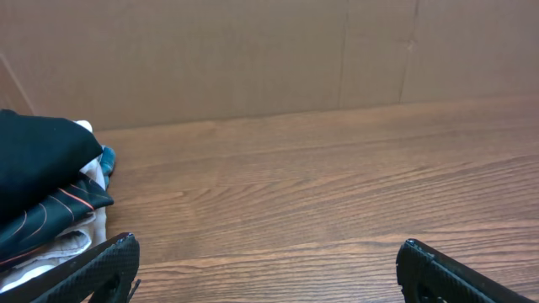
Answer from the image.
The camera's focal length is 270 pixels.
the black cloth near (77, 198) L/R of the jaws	left
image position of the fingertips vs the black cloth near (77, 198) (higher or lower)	lower
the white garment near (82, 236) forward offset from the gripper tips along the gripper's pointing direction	5 inches
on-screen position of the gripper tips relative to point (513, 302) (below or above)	above
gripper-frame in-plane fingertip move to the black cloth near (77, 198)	left: 7 inches, down: 3 inches
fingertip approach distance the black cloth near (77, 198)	6 inches
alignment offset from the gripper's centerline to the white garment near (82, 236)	left: 7 inches, down: 5 inches
